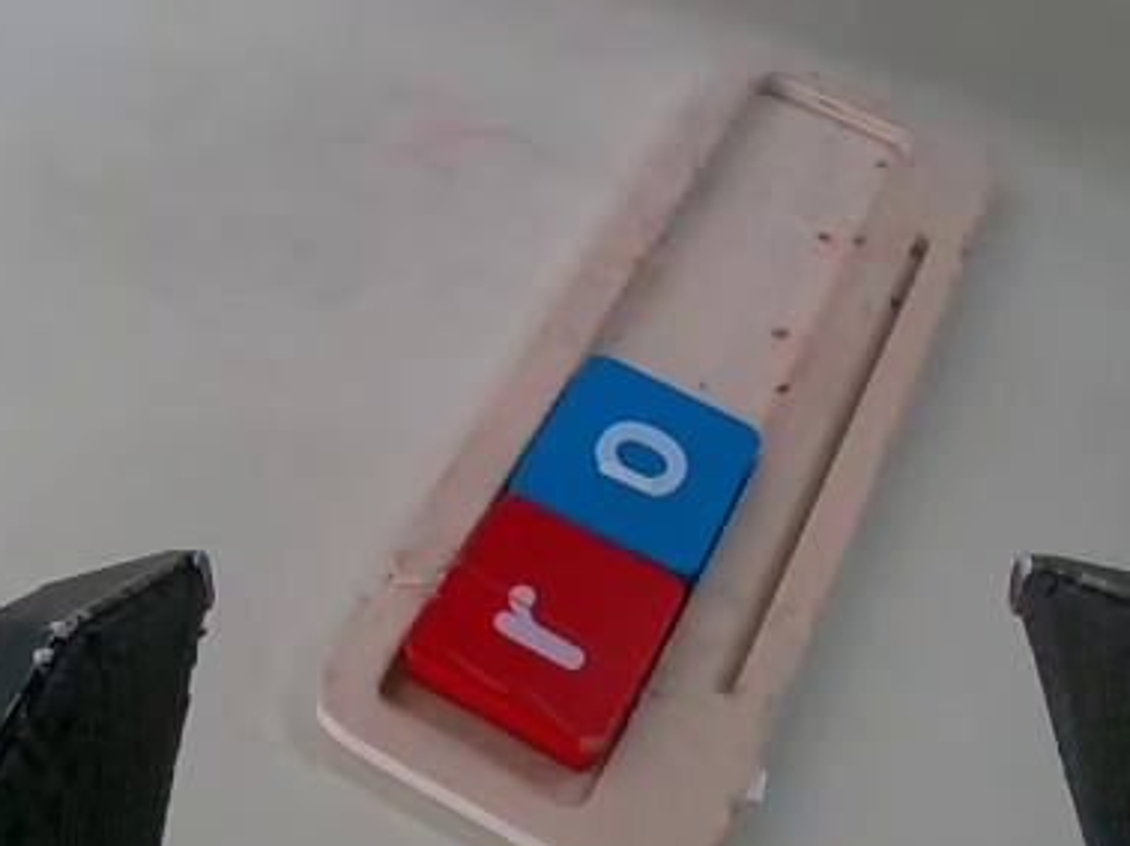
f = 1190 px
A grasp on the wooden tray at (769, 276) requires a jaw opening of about 58 mm.
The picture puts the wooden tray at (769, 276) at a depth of 211 mm.
